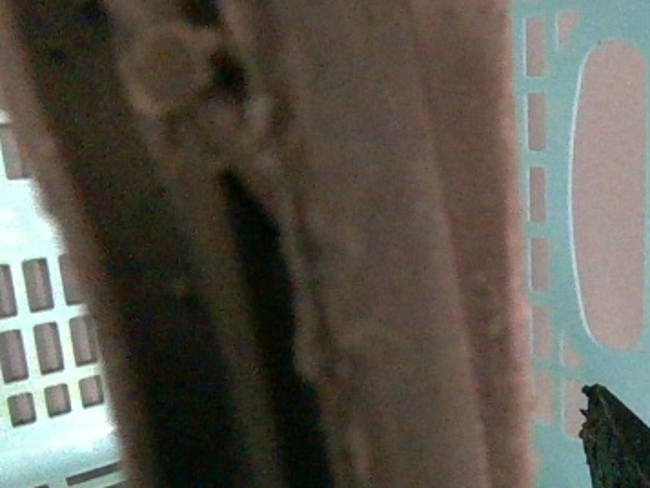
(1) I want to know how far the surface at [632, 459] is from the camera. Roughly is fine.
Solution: 3 in
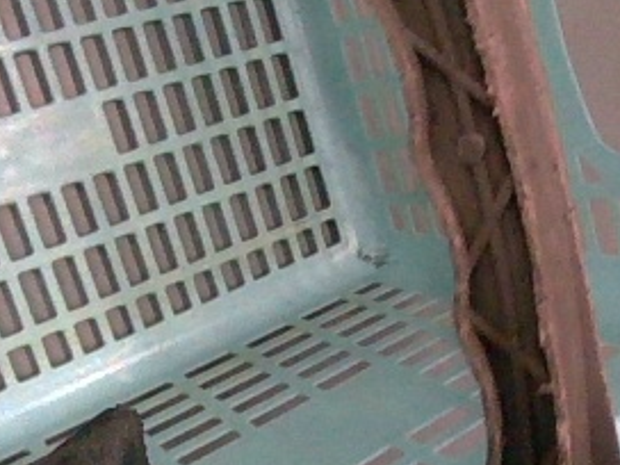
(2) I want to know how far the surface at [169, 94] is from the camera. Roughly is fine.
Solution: 16 in
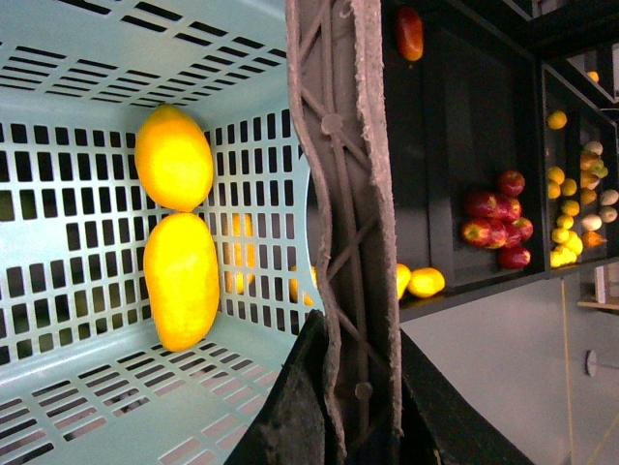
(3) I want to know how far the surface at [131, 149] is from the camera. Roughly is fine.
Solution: 12 in
